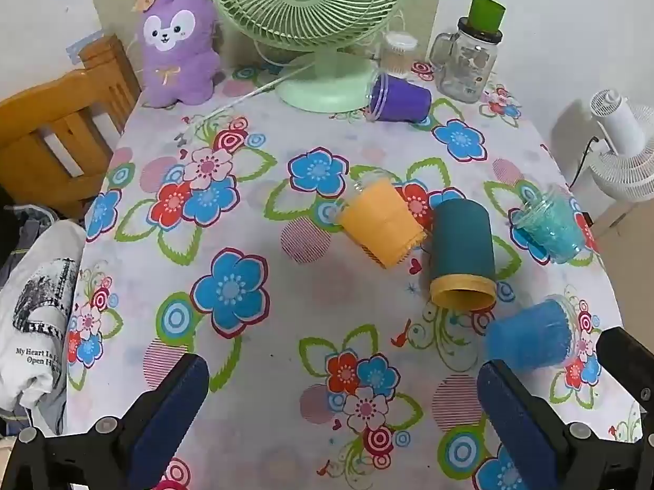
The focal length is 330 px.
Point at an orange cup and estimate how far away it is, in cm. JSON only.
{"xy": [383, 228], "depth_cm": 30.1}
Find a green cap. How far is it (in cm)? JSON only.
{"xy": [486, 14], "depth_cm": 33.4}
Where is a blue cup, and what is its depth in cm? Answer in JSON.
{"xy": [531, 337], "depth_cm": 25.4}
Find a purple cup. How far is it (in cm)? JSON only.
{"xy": [398, 99], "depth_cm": 39.2}
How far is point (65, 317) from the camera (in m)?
0.402
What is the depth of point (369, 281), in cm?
33.4
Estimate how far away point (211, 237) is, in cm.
34.8
